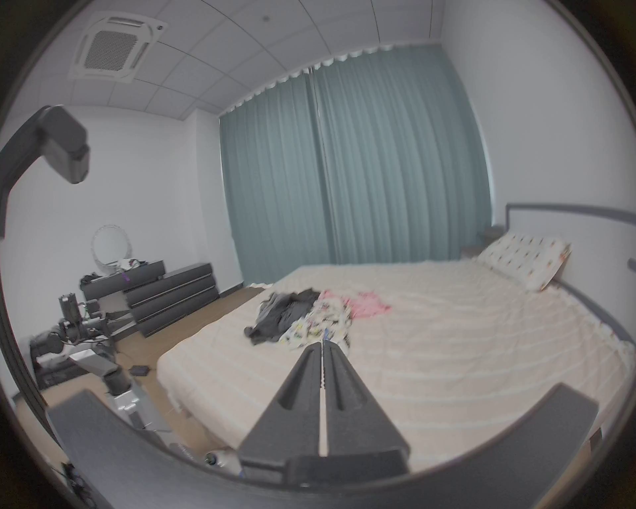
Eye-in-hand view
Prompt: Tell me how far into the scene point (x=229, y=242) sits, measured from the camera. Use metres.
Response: 2.46 m

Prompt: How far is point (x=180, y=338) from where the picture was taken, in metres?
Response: 1.31 m

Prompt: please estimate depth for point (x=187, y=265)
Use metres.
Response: 2.16 m

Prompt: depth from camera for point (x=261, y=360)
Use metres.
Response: 0.54 m

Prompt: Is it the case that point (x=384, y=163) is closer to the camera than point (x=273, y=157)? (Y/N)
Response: Y

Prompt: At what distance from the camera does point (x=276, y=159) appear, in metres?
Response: 1.94 m

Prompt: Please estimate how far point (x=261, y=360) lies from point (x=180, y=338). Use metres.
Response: 1.47 m

